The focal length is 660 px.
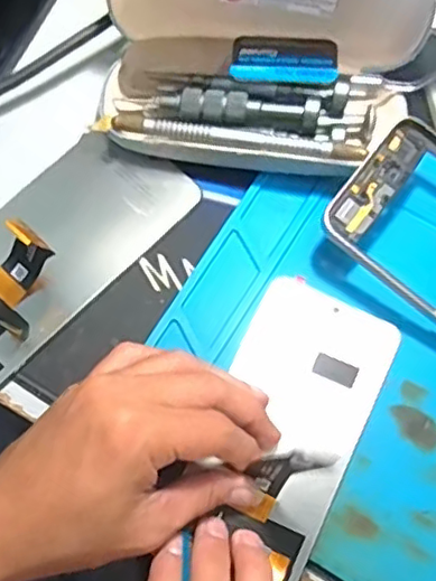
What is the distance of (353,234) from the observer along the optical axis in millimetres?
348

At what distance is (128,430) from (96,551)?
2.12 inches

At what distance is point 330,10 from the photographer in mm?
381

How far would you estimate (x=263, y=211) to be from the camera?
37.6 cm

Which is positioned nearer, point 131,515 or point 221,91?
point 131,515

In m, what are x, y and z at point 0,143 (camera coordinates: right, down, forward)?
(-0.122, -0.079, 0.381)

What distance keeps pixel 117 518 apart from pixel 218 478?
0.058 metres

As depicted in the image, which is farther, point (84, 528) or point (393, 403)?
point (393, 403)

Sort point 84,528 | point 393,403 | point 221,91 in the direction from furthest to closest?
point 221,91 > point 393,403 > point 84,528

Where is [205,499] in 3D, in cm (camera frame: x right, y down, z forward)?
(-0.6, 9.6, 28.8)

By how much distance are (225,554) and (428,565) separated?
101 mm

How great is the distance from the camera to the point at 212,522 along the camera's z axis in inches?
11.71

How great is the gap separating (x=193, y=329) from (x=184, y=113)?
115 mm

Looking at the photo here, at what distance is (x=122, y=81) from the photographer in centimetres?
39.4

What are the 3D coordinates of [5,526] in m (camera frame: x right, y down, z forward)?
(-0.087, 0.096, 0.248)

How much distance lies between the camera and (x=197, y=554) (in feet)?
0.926

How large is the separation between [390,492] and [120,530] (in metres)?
0.140

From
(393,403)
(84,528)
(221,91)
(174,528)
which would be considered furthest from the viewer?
(221,91)

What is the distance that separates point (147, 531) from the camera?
0.266m

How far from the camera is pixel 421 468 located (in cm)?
32.6

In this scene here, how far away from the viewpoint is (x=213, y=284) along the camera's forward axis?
357 mm
